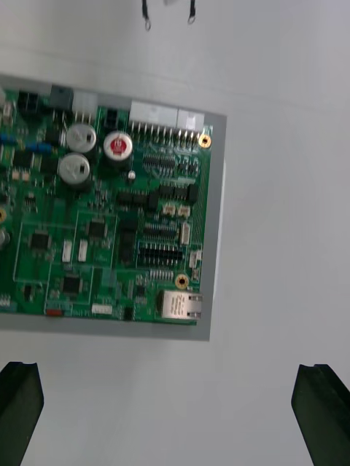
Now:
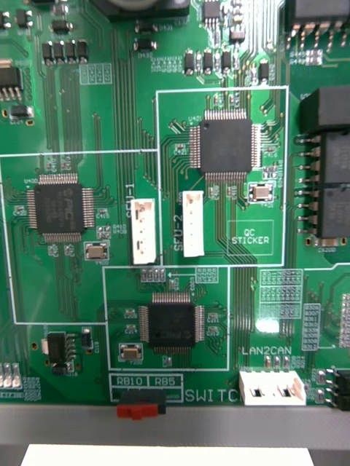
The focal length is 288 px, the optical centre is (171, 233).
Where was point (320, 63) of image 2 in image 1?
[126, 211]
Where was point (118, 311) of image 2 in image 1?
[53, 278]
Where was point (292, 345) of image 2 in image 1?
[112, 296]
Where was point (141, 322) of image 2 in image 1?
[60, 283]
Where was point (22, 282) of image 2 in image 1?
[20, 265]
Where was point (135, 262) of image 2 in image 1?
[62, 260]
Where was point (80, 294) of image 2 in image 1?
[40, 271]
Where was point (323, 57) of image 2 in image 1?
[127, 209]
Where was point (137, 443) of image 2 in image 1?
[51, 331]
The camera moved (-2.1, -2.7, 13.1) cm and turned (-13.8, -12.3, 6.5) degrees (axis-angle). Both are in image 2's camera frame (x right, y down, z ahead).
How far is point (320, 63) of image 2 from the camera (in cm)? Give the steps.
In image 1: (126, 211)
Lens distortion: small
With the camera's turn undone = (126, 211) rotated by (13.8, 12.3, -6.5) degrees = (181, 141)
Parallax in x = 181 - 320 = -139 px
Pixels from centre = 181 - 171 = 10 px
Depth = (focal length * move right - pixels from centre * move ahead) / parallax = (288 * (-2.1) - 10 * 13.1) / (-139) = (-604.8 - 131) / (-139) = -735.8 / (-139) = 5.3 cm
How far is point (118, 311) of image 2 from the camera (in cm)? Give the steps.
In image 1: (53, 278)
Lens distortion: small
With the camera's turn undone = (53, 278) rotated by (13.8, 12.3, -6.5) degrees = (123, 216)
Parallax in y = 216 - 311 = -95 px
Pixels from centre = 216 - 233 = -17 px
Depth = (focal length * move down - pixels from centre * move ahead) / parallax = (288 * (-2.7) - (-17) * 13.1) / (-95) = (-777.6 - (-222.7)) / (-95) = -554.9 / (-95) = 5.8 cm
